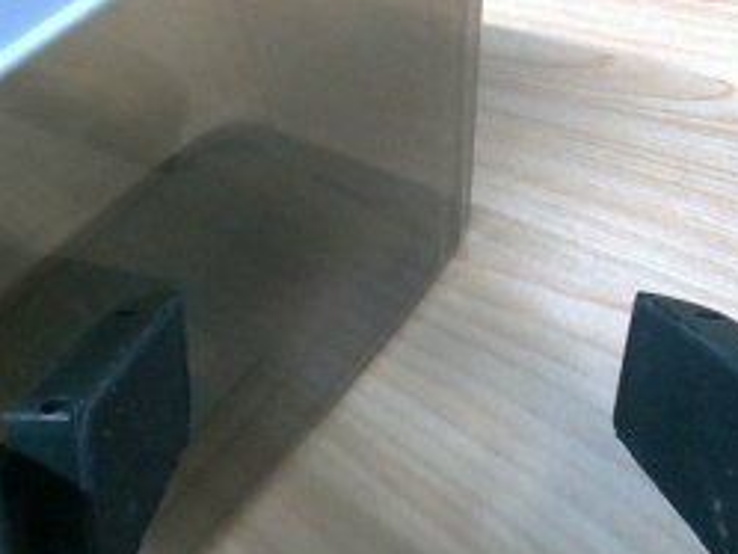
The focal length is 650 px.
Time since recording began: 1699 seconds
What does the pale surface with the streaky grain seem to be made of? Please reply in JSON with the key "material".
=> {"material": "wood"}
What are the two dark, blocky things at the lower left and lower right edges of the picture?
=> They appear to be the fingers of the gripper that the camera is mounted on.
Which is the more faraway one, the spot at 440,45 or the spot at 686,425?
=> spot at 440,45
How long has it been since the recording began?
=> 1699 seconds
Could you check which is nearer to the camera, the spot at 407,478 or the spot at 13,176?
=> spot at 13,176
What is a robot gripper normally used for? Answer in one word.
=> Grasping
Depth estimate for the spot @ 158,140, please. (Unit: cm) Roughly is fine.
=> 8
